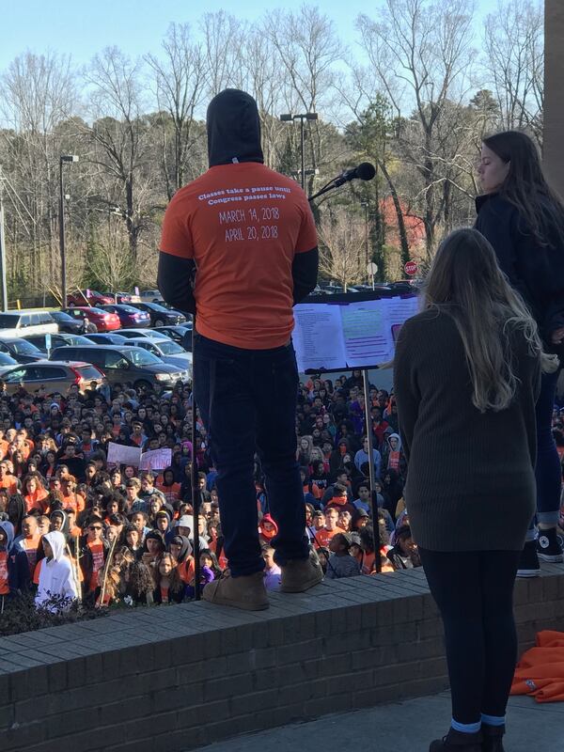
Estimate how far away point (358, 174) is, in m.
5.00
